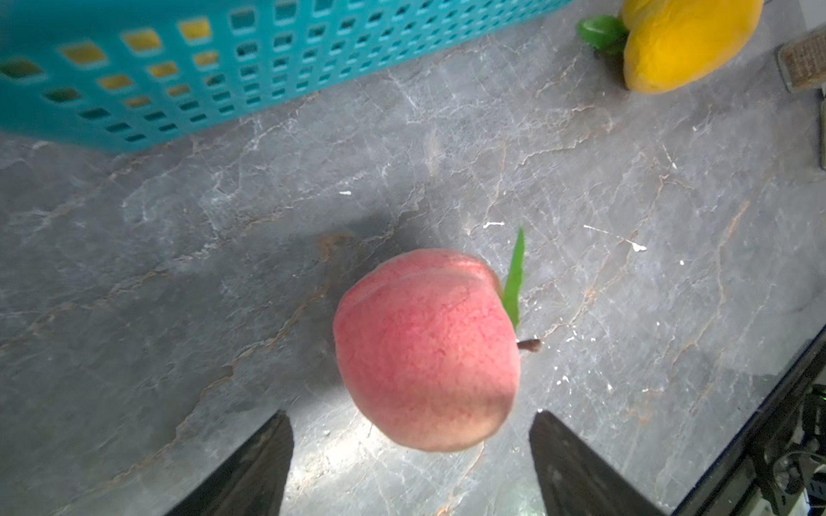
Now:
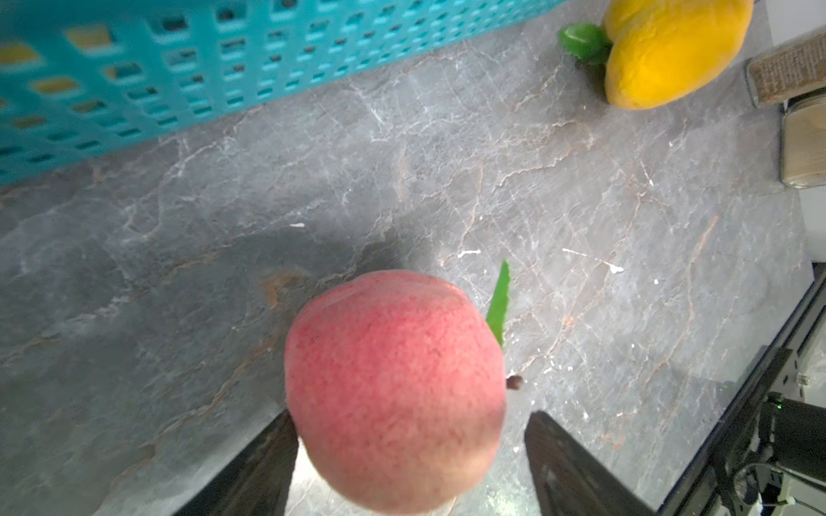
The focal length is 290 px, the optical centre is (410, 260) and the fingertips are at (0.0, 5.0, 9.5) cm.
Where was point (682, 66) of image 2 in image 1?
[698, 47]
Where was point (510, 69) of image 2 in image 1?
[531, 59]
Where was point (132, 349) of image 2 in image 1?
[218, 286]
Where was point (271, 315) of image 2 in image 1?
[323, 267]
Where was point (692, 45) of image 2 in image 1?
[707, 26]
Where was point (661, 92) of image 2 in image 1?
[678, 73]
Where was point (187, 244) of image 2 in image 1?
[259, 204]
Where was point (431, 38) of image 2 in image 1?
[444, 35]
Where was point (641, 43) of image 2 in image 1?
[655, 28]
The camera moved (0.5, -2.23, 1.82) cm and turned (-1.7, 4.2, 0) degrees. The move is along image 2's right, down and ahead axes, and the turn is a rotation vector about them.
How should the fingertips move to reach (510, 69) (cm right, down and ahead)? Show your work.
In image 1: (531, 59)
Lens distortion: small, but non-square pixels can throw off triangulation
Depth by eye: about 17.8 cm
Right of the camera: about 6.2 cm
Down from the camera: about -11.0 cm
From the fingertips = (right, down, depth) - fingertips = (6.2, -11.0, 17.8) - (0.0, 5.0, 9.5) = (6.2, -16.0, 8.3) cm
Between the fingers? no
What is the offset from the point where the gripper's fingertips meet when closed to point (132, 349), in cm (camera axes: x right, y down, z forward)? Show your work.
In image 1: (218, 286)
Lens distortion: small
Without the rotation = (218, 286) rotated by (1.7, -4.2, 0) degrees = (186, 279)
Disparity in y = 279 - 349 = -70 px
Pixels from centre = 279 - 260 = 19 px
Depth = (focal length * move down - pixels from centre * move ahead) / disparity = (290 * (-2.23) - 19 * 1.82) / (-70) = (-646.7 - 34.58) / (-70) = -681.28 / (-70) = 9.7 cm
Right of the camera: about -9.4 cm
Down from the camera: about 2.8 cm
From the fingertips = (right, down, depth) - fingertips = (-9.4, 2.8, 9.7) - (0.0, 5.0, 9.5) = (-9.4, -2.2, 0.2) cm
Between the fingers? no
